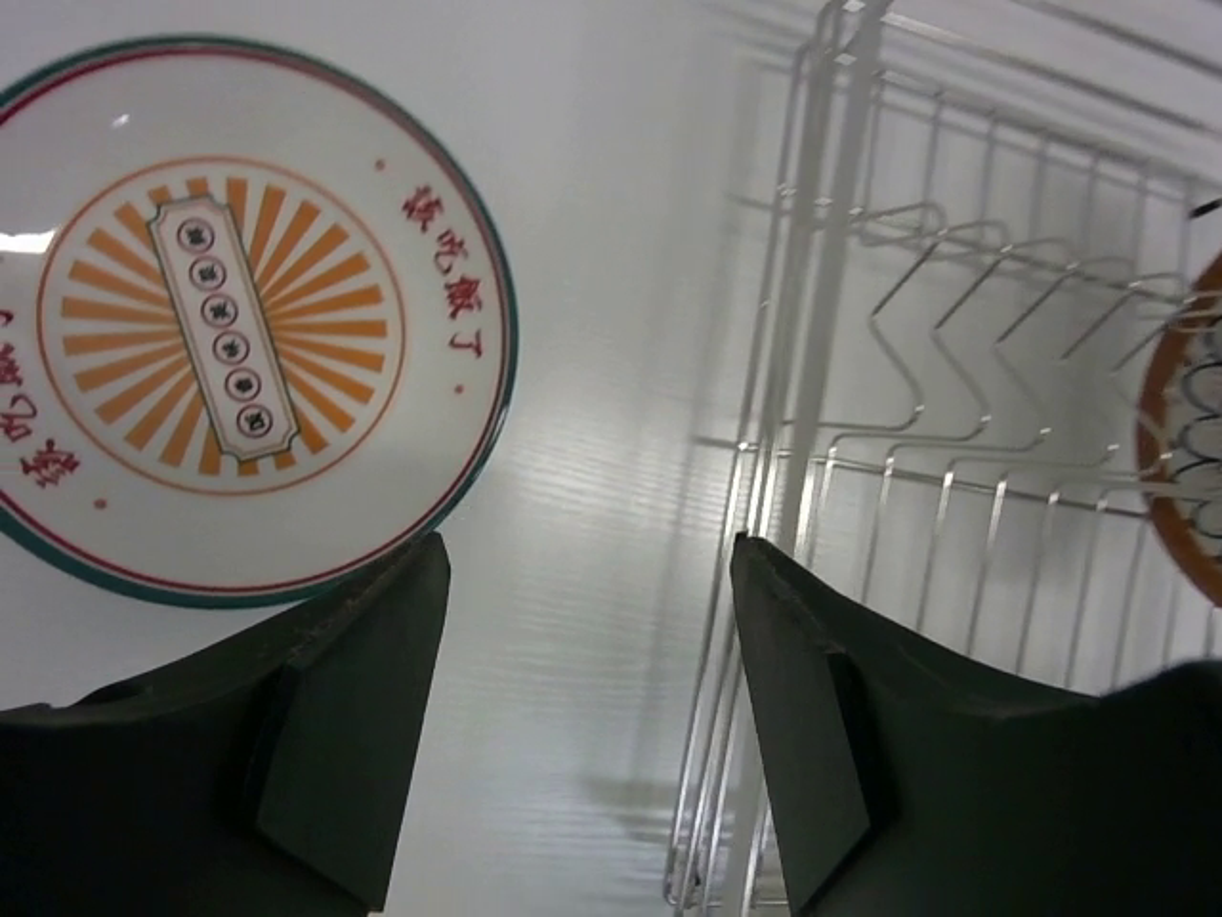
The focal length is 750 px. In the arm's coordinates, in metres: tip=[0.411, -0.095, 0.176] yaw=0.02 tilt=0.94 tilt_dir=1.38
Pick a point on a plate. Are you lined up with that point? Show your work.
Plate: at (260, 323)
Spot straight below the gripper: (488, 520)
Offset right in the image ≈ -0.085 m
Offset up in the image ≈ 0.075 m
Image right, in the arm's axes = (cos(yaw), sin(yaw)) = (cos(0.02), sin(0.02)) = (1.000, 0.020)
Image up, in the arm's axes = (-sin(yaw), cos(yaw)) = (-0.020, 1.000)
Move = offset right × image right + offset up × image up = -0.085 × (1.000, 0.020) + 0.075 × (-0.020, 1.000) = (-0.087, 0.073) m
Target = tip + move = (0.411, -0.095) + (-0.087, 0.073) = (0.324, -0.022) m
Length of the move = √((-0.087)² + 0.073²) = 0.114 m
Lined up (within 0.02 m)? 0.114 ≥ 0.02, so no
